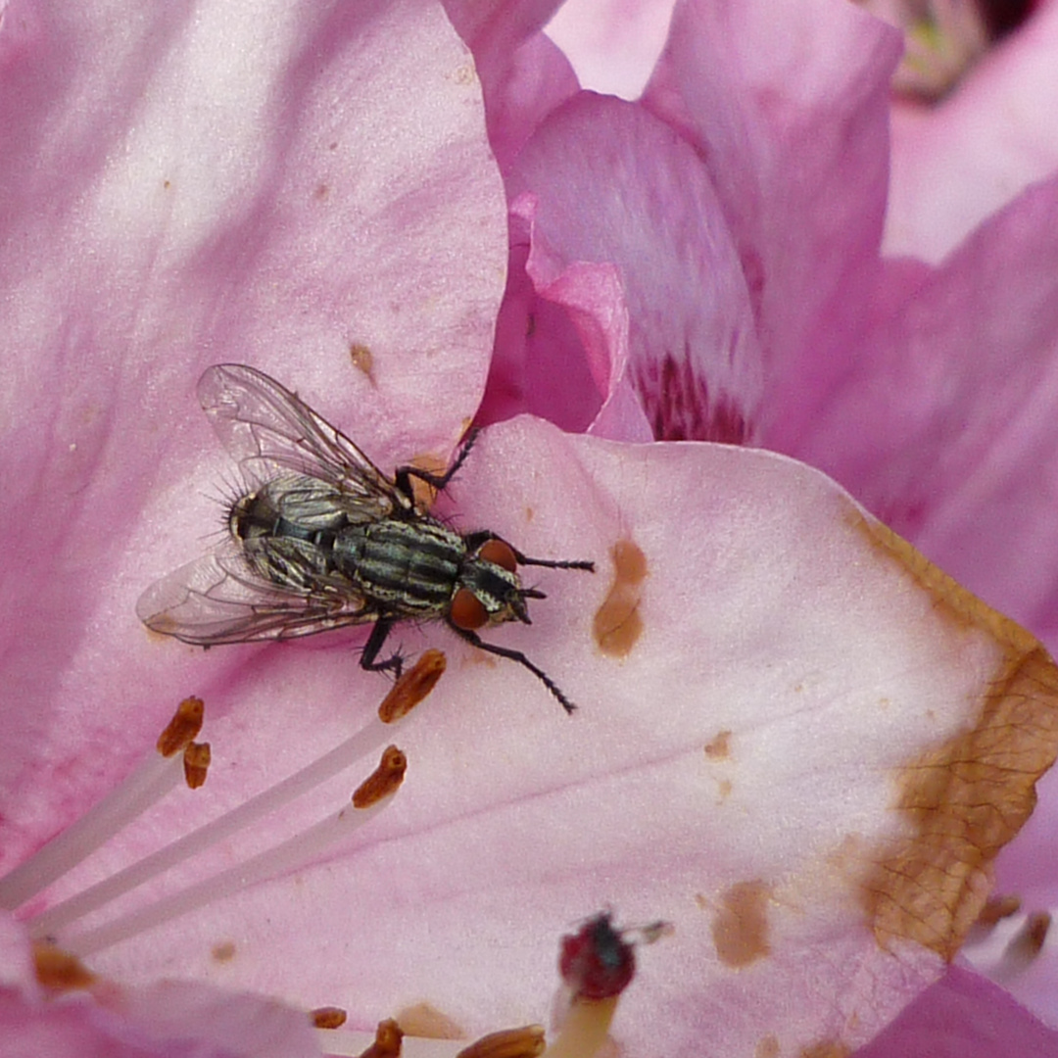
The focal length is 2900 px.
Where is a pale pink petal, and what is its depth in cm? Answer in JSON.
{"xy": [656, 260], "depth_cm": 11.5}
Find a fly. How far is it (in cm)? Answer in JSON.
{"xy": [332, 542], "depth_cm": 11.7}
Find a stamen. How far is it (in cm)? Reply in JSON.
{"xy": [256, 805], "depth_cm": 10.7}
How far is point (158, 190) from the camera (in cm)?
10.3
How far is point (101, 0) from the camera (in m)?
0.101
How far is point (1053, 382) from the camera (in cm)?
13.3
